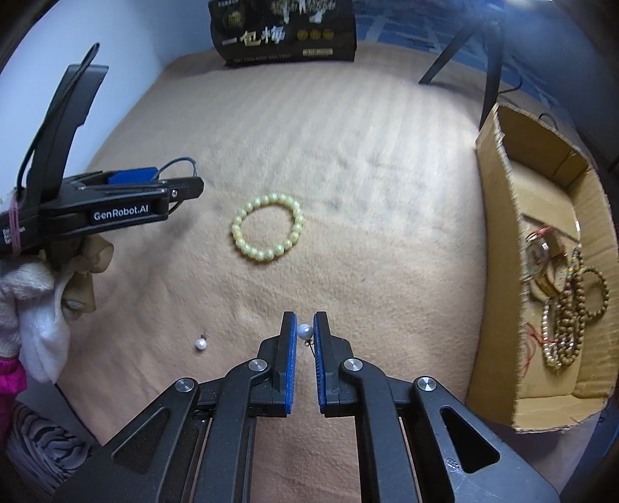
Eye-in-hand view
distance camera the pearl earring at pixel (305, 331)
In m, please.

0.121 metres

Depth of the surface at (365, 274) from the viewer (m)?

0.164 metres

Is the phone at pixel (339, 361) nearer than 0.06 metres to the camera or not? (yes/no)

no phone visible

Need depth of the surface at (260, 237) from the camera. In m, please.

0.187 metres

